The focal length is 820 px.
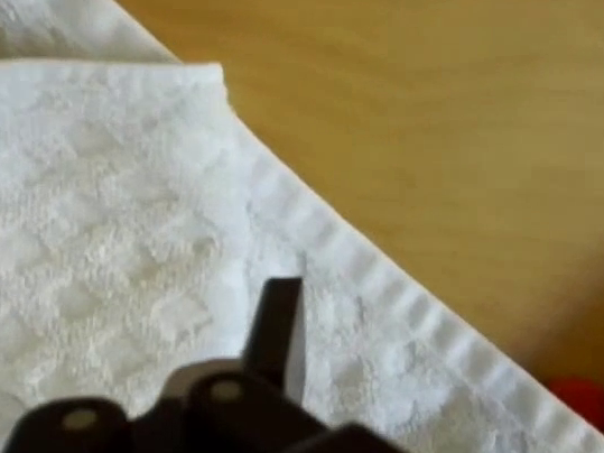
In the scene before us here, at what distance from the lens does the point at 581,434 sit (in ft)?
0.836

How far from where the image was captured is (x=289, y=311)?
141 mm

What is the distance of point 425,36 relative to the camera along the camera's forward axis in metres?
0.225

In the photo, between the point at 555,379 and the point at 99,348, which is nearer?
the point at 99,348

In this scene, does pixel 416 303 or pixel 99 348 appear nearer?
pixel 99 348

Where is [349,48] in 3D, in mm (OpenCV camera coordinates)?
(13, -49, 226)

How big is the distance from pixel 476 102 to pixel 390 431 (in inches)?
4.09

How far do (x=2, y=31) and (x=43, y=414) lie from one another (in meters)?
0.132

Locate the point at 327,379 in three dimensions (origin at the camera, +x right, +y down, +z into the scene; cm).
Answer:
(0.8, 4.6, 24.9)

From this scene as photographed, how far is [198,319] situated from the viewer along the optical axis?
0.719ft

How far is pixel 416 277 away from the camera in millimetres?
254

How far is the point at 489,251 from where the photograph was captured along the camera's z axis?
0.251 m

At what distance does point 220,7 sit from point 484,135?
83mm

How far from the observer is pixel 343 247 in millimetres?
242

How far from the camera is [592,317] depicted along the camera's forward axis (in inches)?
10.25

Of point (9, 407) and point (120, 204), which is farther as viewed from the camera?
point (9, 407)

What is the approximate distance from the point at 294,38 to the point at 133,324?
3.44 inches
